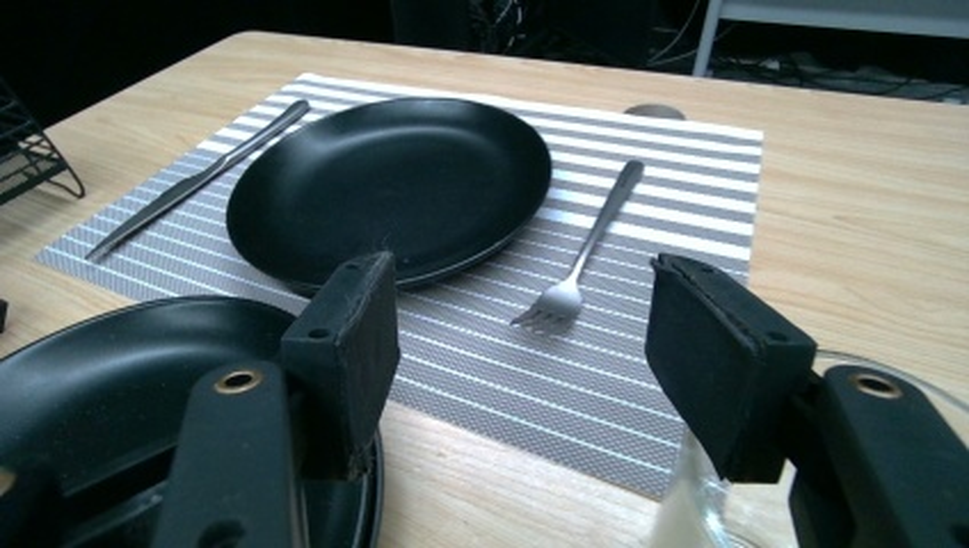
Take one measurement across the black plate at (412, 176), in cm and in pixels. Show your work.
Actual size ≈ 20.5 cm
Edge pixels: (230, 200), (548, 186)
Size in pixels = √((548 − 230)² + (200 − 186)²) = 318 px
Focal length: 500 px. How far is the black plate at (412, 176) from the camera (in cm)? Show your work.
Distance from the camera = focal length × actual size / size in pixels = 500 × 20.5 / 318 = 32.2 cm
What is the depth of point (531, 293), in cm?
27.7
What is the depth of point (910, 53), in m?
1.594
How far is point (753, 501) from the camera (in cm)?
19.1
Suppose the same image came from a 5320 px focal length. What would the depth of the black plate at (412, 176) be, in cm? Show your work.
Distance from the camera = focal length × actual size / size in pixels = 5320 × 20.5 / 318 = 343.0 cm
